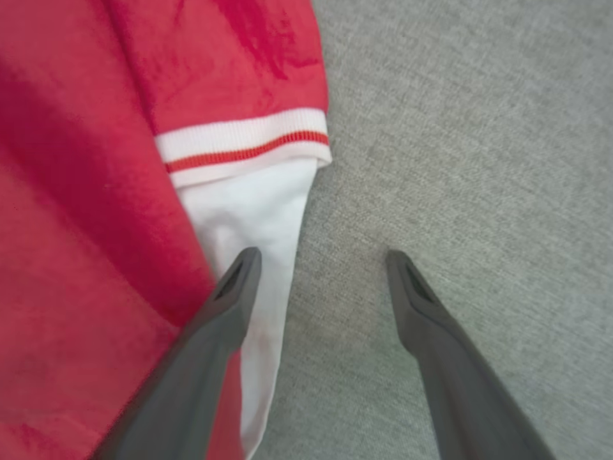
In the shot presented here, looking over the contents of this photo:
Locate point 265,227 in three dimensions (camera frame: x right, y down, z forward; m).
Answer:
(-0.013, -0.001, 0.099)

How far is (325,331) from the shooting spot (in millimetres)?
106

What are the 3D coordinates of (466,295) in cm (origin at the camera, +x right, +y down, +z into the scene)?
(5.3, 2.2, 10.2)

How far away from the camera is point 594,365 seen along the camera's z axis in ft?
0.334

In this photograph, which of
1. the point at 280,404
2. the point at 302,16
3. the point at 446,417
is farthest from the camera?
the point at 280,404

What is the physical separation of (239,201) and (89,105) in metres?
0.053

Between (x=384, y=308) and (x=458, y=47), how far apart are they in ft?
0.287

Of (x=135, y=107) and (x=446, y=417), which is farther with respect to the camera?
(x=135, y=107)

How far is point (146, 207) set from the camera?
3.83 inches

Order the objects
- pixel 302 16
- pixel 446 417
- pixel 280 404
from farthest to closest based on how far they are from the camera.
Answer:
pixel 280 404, pixel 302 16, pixel 446 417

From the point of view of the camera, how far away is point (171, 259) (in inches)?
3.98

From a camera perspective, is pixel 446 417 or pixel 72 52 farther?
pixel 72 52

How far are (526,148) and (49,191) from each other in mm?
152

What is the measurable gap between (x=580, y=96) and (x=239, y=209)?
0.115 m

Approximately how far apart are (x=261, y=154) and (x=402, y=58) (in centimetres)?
5.5

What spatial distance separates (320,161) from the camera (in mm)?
94

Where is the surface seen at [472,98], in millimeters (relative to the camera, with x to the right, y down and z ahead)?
(53, -42, 98)

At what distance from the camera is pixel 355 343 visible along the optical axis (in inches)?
4.18

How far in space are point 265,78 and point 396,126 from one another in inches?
1.69

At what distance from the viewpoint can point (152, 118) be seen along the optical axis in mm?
96

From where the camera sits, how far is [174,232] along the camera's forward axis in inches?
3.91

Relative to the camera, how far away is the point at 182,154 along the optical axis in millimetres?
95

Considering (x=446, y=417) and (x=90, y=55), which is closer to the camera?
(x=446, y=417)
